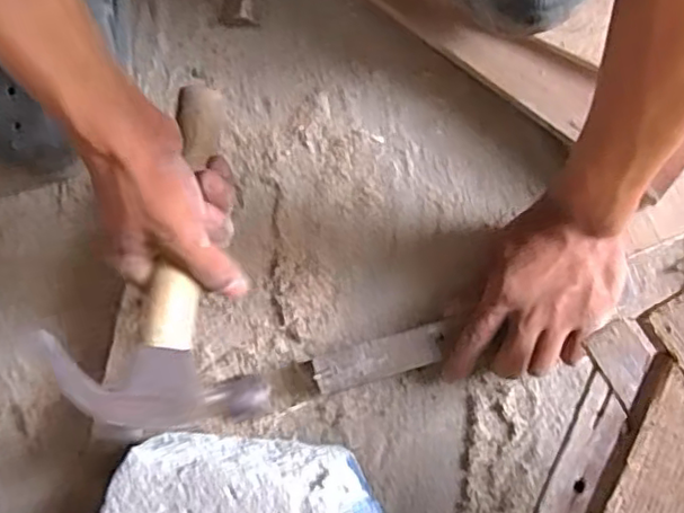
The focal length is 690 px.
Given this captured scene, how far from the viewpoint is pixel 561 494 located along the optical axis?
0.379 m

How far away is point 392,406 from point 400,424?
0.014 m

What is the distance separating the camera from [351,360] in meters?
0.491

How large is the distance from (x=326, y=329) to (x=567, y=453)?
0.202 m

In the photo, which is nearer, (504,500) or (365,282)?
(504,500)

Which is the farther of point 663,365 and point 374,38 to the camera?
point 374,38

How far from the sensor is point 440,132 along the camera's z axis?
20.78 inches

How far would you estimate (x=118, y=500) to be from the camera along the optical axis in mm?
457

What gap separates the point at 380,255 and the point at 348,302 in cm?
4.2

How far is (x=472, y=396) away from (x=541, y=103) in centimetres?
22.0

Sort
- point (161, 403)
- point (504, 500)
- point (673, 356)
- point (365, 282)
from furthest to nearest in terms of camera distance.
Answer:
point (365, 282), point (504, 500), point (161, 403), point (673, 356)

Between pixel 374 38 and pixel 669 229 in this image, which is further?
pixel 374 38

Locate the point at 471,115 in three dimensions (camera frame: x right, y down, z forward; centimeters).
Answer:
(10.4, -11.0, 52.7)

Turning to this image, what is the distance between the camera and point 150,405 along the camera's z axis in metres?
0.425

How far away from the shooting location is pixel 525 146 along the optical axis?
1.671 ft

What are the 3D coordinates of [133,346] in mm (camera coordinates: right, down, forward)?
(-141, 64, 525)

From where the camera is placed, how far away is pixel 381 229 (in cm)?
52.3

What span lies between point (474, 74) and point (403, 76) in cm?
6.4

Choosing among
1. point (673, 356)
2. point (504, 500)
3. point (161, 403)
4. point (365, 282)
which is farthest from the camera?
point (365, 282)

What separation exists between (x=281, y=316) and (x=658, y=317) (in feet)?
1.117

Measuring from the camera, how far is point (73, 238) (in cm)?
57.3

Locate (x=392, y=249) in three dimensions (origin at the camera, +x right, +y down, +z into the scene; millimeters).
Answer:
(42, -5, 519)

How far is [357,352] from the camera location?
491 millimetres
